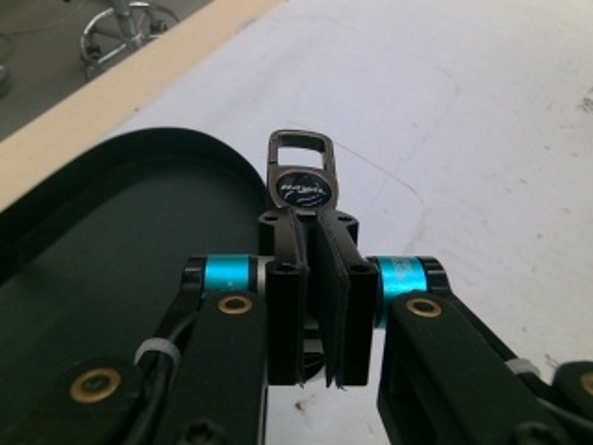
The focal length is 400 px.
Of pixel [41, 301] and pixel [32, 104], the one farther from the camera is pixel [32, 104].
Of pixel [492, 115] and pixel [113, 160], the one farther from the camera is pixel [492, 115].
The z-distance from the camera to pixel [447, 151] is 12 inches.
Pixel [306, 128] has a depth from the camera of 13 inches.
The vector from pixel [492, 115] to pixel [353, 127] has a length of 5 inches.
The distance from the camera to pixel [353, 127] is 13 inches.
